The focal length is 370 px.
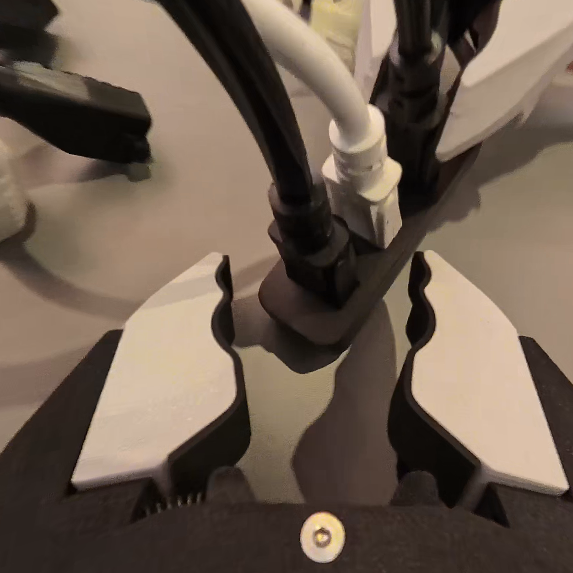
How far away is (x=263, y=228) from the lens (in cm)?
17.4

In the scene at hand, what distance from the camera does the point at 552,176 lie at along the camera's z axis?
204 millimetres

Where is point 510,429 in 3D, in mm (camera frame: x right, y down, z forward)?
(42, 26, 64)

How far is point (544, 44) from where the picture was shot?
0.090 metres

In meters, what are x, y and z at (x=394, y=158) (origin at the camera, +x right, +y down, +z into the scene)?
(0.036, -0.042, 0.117)

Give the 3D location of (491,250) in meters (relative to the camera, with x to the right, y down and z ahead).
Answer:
(0.109, -0.019, 0.182)

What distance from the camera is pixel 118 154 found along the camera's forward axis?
0.549ft

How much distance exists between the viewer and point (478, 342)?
3.27 inches

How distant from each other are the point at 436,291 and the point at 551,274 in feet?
0.415

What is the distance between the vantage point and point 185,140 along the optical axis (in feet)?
0.609

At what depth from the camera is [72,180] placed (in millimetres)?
172

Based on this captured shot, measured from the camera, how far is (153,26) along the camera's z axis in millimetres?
209

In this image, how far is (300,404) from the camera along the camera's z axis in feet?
0.487
